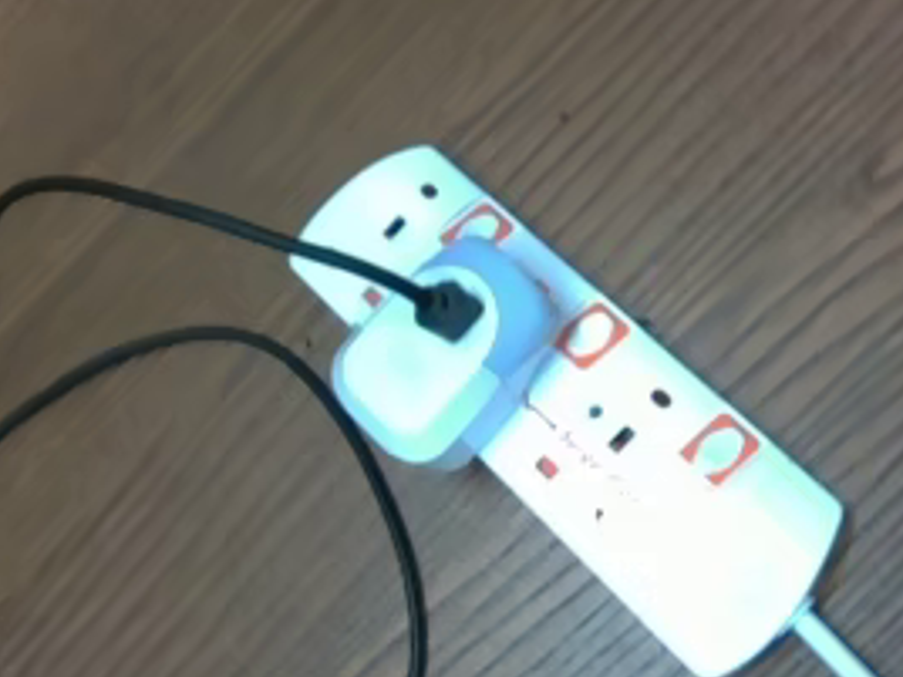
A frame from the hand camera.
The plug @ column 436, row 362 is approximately seven centimetres in width.
